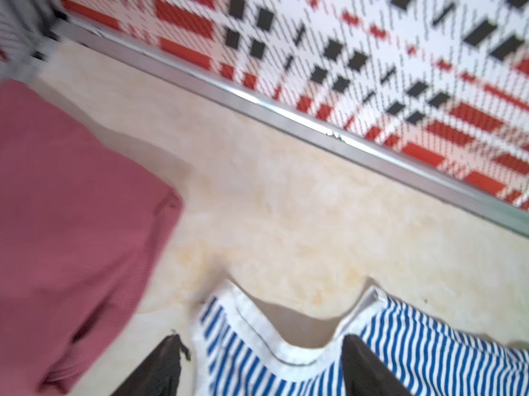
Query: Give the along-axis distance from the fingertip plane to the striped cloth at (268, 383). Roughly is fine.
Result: Something like 7 centimetres.
